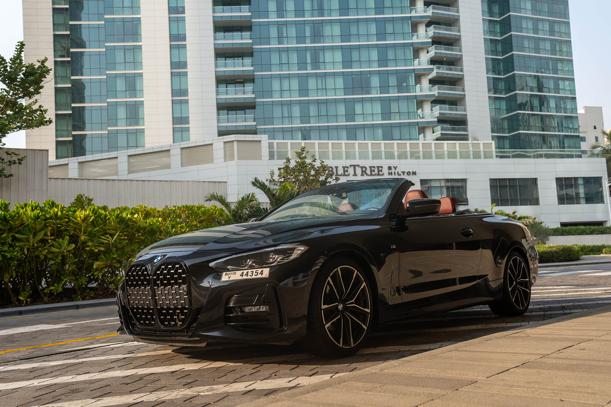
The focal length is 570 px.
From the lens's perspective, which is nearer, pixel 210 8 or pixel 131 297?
pixel 131 297

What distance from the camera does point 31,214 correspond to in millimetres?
11867

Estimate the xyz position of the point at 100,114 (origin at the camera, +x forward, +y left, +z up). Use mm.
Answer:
(71438, 25869, 11189)

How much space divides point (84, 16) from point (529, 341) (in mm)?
79713

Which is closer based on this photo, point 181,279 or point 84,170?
point 181,279

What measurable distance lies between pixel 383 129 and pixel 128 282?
213ft

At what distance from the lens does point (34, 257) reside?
12258 mm

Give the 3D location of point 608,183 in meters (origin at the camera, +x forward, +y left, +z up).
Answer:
(68.19, -36.51, 2.47)

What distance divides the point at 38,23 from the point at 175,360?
82.5 m

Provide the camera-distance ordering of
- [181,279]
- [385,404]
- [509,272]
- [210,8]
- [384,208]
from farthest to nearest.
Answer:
[210,8] > [509,272] > [384,208] > [181,279] > [385,404]

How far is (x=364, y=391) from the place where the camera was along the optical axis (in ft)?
9.61

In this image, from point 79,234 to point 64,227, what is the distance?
0.37 m

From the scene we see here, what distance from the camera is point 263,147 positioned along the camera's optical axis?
163 ft

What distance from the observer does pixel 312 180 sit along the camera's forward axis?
42.3 meters

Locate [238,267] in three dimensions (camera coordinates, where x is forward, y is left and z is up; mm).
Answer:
(4055, 478, -455)

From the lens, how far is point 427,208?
5.00 metres

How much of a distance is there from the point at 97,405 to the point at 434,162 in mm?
52807

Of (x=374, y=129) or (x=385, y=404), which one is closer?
(x=385, y=404)

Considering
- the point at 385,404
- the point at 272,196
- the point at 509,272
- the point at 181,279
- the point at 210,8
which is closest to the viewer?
the point at 385,404

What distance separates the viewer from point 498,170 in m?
56.6

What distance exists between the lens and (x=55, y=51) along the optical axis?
74.8m

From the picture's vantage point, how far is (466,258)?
18.7 ft

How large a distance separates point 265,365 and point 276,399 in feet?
4.66
